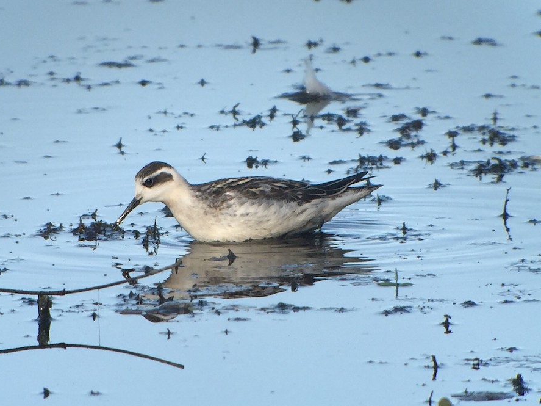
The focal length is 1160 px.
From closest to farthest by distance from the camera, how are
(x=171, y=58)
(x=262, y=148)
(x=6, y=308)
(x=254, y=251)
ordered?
(x=6, y=308) → (x=254, y=251) → (x=262, y=148) → (x=171, y=58)

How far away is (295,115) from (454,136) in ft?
6.88

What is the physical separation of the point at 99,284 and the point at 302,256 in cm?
192

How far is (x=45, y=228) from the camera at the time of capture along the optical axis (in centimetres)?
1050

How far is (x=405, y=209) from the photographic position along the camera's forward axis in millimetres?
11191

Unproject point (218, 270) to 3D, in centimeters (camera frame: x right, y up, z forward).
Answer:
(-42, -55, 941)

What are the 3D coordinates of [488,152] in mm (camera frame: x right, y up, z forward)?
(2422, 556, 12926)

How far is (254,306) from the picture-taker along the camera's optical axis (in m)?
8.34

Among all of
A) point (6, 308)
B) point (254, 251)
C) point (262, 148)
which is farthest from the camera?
point (262, 148)

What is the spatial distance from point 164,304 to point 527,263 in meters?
3.03

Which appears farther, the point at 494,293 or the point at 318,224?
the point at 318,224

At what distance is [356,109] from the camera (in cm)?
1455

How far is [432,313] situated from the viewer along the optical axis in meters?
8.11

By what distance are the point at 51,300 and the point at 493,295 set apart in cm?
324

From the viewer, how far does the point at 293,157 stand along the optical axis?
12.8 m

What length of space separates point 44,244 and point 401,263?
10.1 feet

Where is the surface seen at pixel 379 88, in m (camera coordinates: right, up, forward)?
(1.47, 1.55, 15.63)

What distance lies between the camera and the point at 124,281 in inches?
242

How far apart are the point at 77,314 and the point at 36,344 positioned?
2.13ft

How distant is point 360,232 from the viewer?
35.1ft

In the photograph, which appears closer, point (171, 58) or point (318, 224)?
point (318, 224)

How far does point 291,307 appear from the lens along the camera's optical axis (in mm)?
8290

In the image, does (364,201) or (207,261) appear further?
(364,201)
